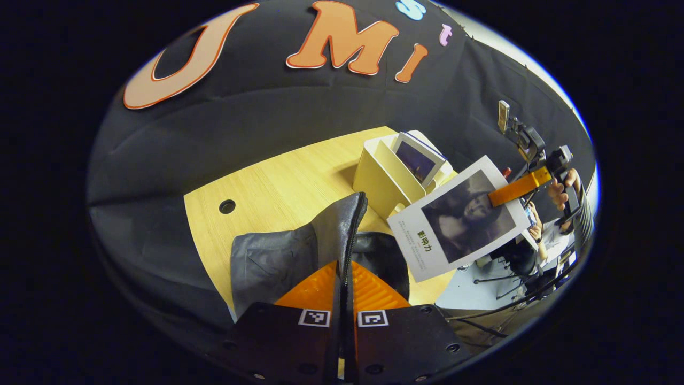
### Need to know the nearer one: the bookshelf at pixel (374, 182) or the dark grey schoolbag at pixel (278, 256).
It looks like the dark grey schoolbag is nearer.

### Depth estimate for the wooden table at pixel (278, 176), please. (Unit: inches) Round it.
Roughly 23 in.

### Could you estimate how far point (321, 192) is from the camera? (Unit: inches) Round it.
The depth is 23 in.

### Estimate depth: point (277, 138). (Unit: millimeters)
I'd say 557 mm.

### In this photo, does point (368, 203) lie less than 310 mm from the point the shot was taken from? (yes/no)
no

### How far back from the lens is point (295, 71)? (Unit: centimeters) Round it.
35 cm, roughly.

